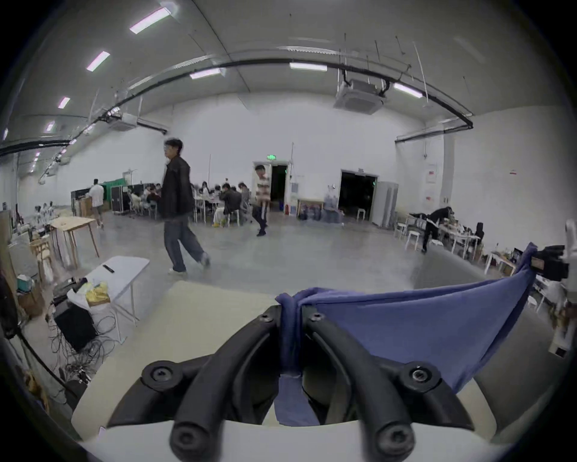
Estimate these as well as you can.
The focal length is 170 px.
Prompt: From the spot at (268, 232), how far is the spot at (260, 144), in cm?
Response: Somewhere around 385.6 centimeters.

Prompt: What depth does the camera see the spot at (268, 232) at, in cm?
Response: I'd say 448.7 centimeters.

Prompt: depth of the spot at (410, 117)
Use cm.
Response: About 531.9 centimeters.

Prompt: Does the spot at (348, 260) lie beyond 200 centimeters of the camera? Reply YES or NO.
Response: YES

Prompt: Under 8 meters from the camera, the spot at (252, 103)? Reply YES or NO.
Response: YES

